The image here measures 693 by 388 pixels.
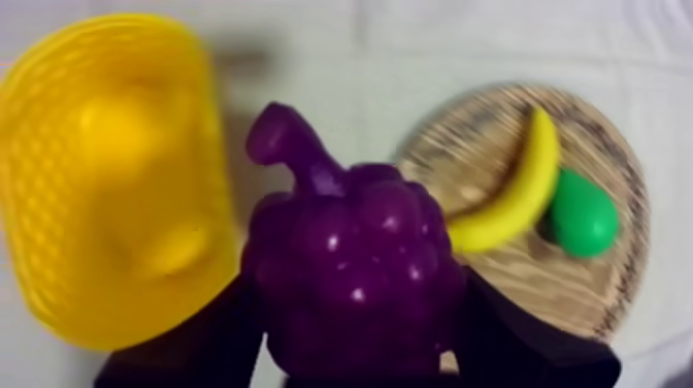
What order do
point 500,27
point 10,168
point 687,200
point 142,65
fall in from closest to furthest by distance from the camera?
point 10,168, point 142,65, point 500,27, point 687,200

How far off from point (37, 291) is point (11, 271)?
0.174m

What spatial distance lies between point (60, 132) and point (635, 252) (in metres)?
0.603

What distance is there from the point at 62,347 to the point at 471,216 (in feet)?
1.530

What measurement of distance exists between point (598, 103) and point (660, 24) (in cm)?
16.6

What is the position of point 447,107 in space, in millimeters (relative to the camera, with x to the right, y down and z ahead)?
(90, -79, 342)

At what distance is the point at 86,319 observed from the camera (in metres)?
0.255

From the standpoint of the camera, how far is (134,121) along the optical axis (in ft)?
1.065

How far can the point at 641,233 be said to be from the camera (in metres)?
0.358

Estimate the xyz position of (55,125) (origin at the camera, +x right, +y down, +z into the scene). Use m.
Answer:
(-0.259, -0.064, 0.281)

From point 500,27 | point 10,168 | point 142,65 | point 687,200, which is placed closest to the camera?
point 10,168

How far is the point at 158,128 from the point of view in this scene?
32.7cm

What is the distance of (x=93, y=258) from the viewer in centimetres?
30.4

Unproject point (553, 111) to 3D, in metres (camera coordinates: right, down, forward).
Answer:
(0.197, -0.081, 0.337)

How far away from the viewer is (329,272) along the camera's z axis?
0.342ft

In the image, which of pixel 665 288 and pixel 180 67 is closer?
pixel 180 67

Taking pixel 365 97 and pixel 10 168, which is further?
pixel 365 97

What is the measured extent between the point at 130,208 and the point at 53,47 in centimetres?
16.8

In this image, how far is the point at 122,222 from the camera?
0.335m

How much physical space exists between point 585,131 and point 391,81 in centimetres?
20.2

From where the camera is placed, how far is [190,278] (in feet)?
1.114

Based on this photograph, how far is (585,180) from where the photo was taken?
1.049ft
